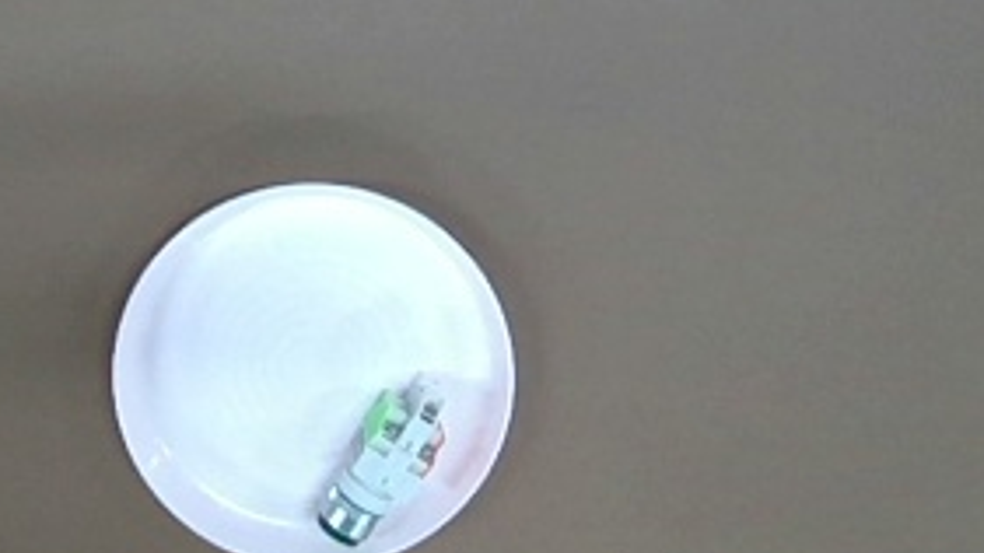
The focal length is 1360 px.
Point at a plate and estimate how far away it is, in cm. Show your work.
Pixel: (306, 295)
Edge pixels: (113, 376), (513, 376)
Apparent size = 513 − 113 = 400 px
Actual size ≈ 18.4 cm
Distance from the camera = focal length × actual size ÷ apparent size = 1360 × 18.4 ÷ 400 = 62.6 cm
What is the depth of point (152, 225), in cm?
63.2
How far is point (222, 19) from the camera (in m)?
0.619
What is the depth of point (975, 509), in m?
0.642
